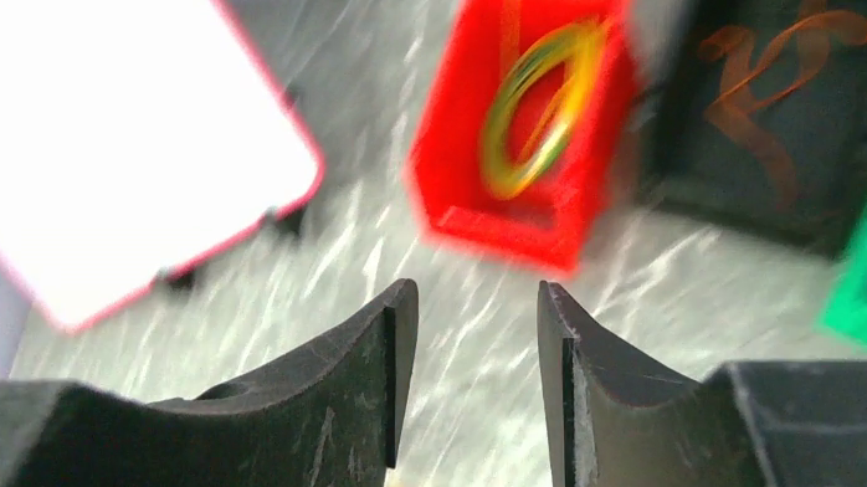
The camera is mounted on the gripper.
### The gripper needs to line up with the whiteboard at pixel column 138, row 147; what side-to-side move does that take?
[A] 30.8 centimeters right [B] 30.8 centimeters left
B

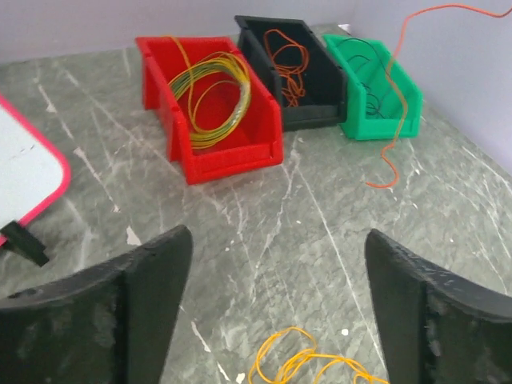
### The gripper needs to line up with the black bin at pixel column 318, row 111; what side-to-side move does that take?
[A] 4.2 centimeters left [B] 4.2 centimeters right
B

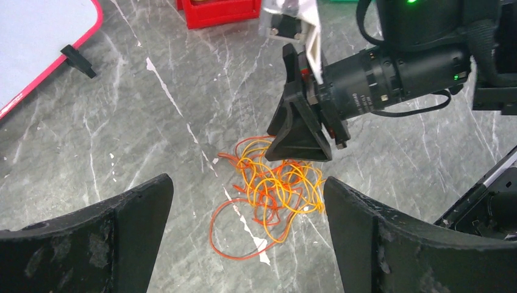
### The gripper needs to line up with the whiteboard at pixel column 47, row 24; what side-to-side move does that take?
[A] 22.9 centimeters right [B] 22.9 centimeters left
B

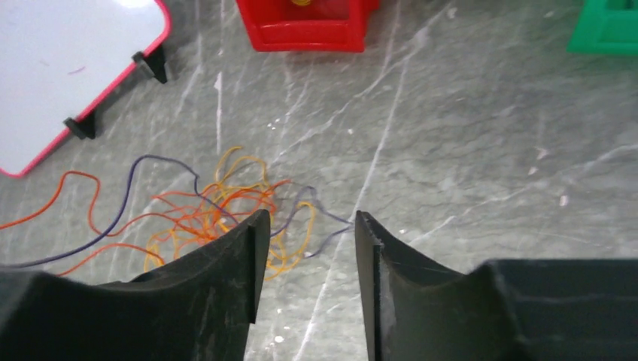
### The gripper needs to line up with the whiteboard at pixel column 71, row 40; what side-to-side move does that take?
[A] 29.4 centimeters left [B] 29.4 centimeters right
A

